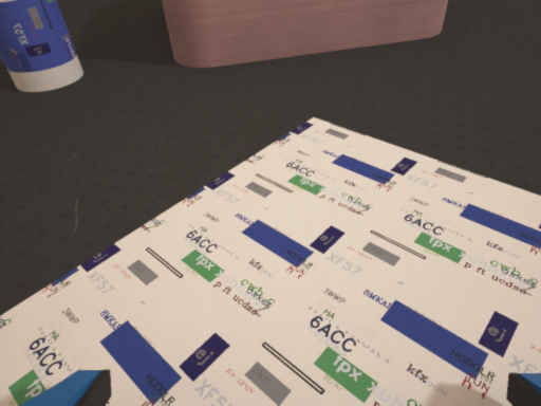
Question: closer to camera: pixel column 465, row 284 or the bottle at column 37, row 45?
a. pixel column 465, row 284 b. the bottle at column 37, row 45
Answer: a

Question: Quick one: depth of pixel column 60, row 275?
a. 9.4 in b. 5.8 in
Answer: b

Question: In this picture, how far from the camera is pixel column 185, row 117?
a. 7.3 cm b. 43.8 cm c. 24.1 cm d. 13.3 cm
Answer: c

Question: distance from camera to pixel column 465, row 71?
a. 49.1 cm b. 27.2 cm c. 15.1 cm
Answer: b

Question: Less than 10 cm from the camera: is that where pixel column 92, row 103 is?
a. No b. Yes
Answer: a

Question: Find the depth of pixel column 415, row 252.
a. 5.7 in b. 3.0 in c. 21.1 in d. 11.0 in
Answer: a

